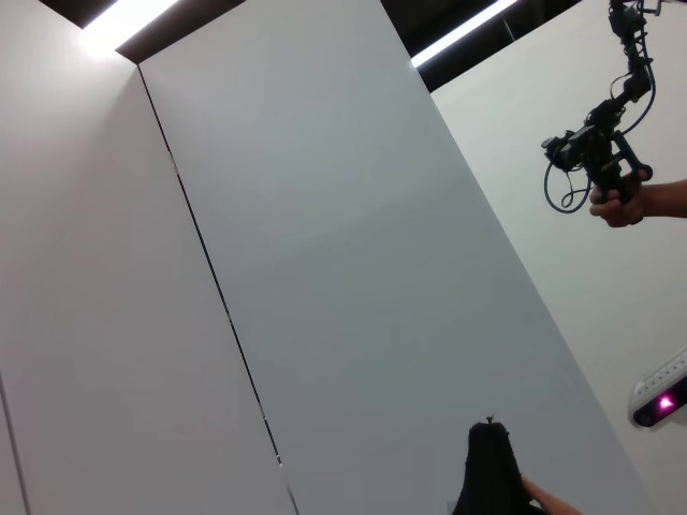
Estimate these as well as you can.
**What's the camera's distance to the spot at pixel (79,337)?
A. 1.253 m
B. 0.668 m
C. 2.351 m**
B. 0.668 m

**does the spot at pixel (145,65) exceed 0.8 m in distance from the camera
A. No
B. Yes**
B. Yes

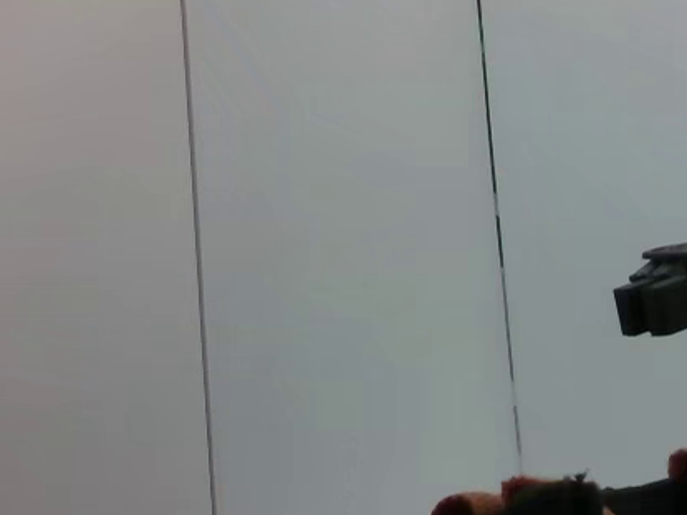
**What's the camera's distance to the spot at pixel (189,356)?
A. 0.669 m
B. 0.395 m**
A. 0.669 m

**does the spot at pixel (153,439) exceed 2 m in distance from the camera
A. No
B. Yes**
A. No

